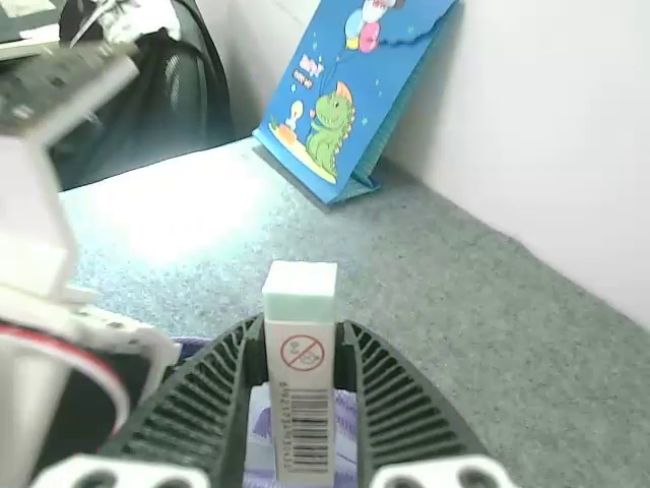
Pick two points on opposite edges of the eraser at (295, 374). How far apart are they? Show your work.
True span ~ 1.7 cm
Opposite edges: (268, 374), (333, 374)
Span in the image = 333 - 268 = 65 px
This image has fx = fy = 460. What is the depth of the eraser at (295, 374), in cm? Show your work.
Depth = focal length * true span / span in the image = 460 * 1.7 / 65 = 12.0 cm
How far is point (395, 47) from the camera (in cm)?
49.2
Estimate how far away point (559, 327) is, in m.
0.419
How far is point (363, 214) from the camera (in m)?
0.535
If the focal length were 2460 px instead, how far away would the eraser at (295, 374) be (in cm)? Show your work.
Depth = focal length * true span / span in the image = 2460 * 1.7 / 65 = 64.3 cm
